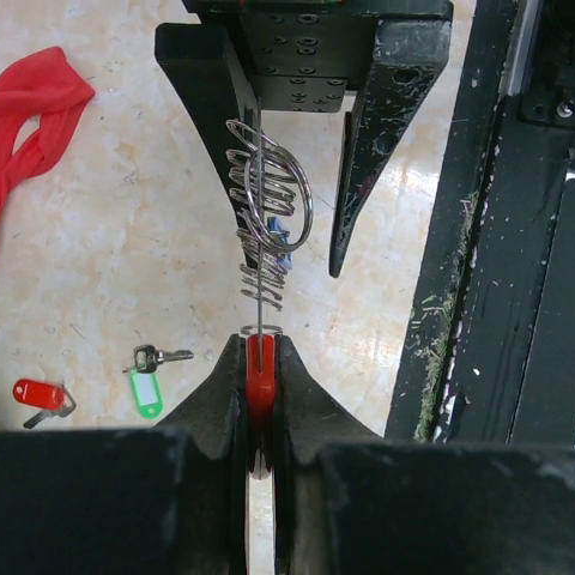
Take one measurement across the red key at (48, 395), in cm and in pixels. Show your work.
True size ~ 4.0 cm
Endpoints: (23, 404), (67, 390)
Size in pixels = sqrt((67 - 23)**2 + (404 - 390)**2) = 46 px
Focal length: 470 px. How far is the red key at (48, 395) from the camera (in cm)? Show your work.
Depth = focal length * true size / size in pixels = 470 * 4.0 / 46 = 40.9 cm
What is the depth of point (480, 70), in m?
0.42
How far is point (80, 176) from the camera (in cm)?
42.0
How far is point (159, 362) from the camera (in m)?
0.41
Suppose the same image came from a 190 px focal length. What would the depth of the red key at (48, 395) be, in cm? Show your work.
Depth = focal length * true size / size in pixels = 190 * 4.0 / 46 = 16.5 cm
